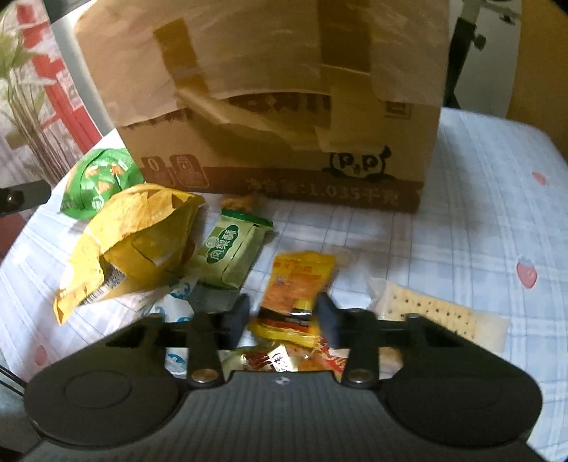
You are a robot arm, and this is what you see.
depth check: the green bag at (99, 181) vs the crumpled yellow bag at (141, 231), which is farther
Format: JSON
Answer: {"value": "green bag"}
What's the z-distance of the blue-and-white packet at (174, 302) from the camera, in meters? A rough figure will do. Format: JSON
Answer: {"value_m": 0.15}
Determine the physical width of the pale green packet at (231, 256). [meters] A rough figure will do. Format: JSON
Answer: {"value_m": 0.04}
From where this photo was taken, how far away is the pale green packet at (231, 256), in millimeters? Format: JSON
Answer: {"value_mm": 191}
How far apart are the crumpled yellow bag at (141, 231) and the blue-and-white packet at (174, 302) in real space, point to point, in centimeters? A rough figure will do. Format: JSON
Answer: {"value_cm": 5}
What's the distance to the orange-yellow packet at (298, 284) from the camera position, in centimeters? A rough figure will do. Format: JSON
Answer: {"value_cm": 15}
